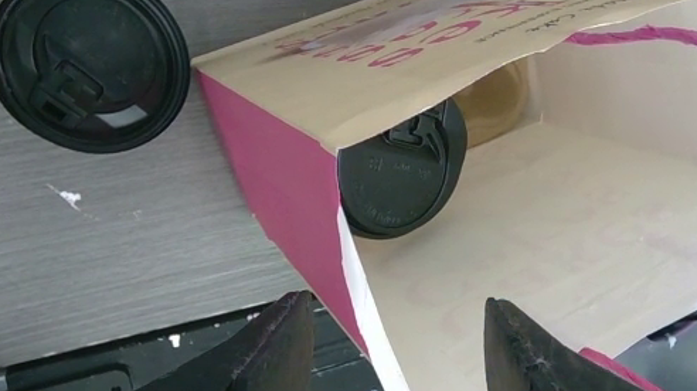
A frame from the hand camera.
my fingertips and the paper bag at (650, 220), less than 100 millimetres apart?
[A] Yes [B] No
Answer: [B]
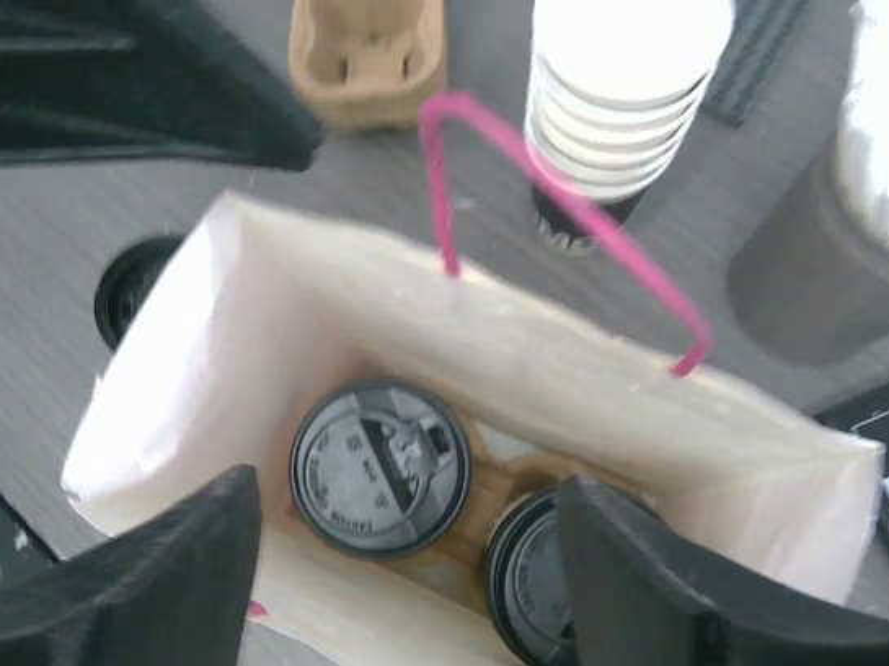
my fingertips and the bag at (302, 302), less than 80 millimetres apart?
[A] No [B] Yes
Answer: [A]
